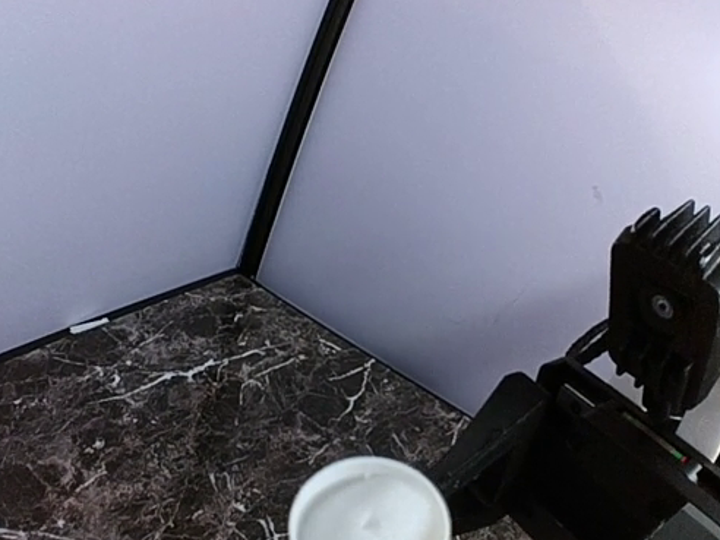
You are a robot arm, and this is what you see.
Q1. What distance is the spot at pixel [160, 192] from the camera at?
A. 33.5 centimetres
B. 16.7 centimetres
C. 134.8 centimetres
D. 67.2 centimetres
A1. D

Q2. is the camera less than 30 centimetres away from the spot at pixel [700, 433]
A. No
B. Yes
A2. B

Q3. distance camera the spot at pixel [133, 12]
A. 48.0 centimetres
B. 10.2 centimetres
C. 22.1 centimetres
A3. A

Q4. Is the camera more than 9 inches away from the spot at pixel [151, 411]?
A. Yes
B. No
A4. A

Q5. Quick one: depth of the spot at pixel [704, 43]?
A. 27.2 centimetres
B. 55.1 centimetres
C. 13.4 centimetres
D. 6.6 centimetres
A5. B

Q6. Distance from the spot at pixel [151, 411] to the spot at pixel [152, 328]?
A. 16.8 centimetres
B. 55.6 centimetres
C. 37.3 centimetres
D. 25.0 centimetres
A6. A

